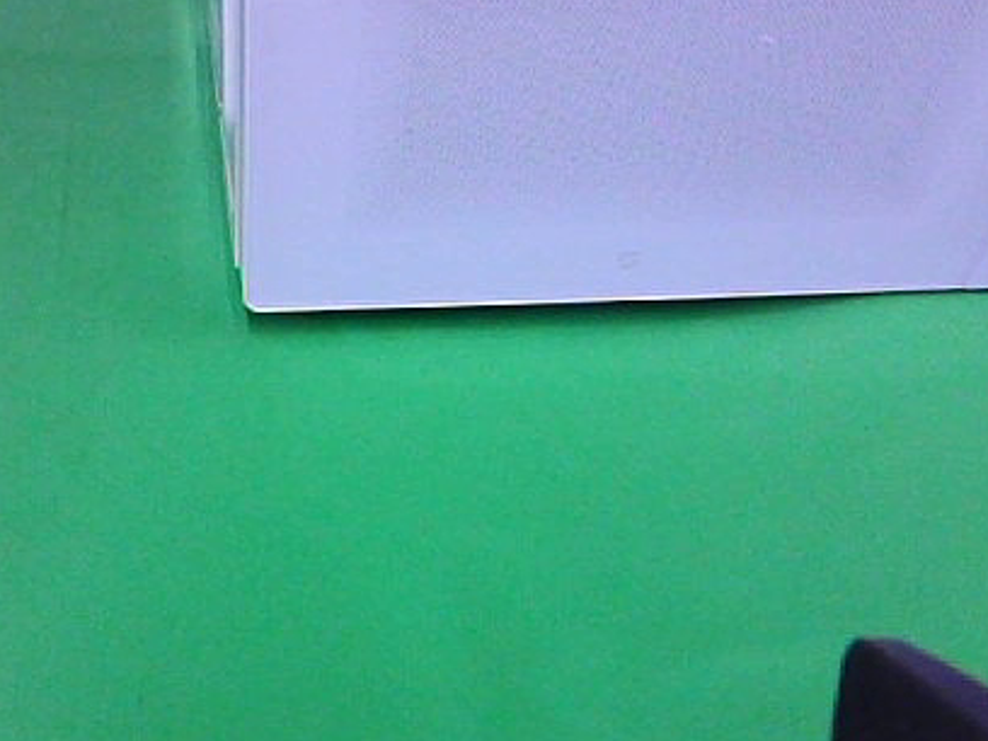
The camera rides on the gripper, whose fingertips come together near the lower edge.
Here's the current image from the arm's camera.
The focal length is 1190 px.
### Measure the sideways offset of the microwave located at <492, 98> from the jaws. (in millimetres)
Centering the tool tip on the microwave located at <492, 98> calls for a sideways translation of 60 millimetres to the right.

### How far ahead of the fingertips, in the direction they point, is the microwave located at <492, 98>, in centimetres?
The approach-axis offset between the TCP and the microwave located at <492, 98> is 39 centimetres.

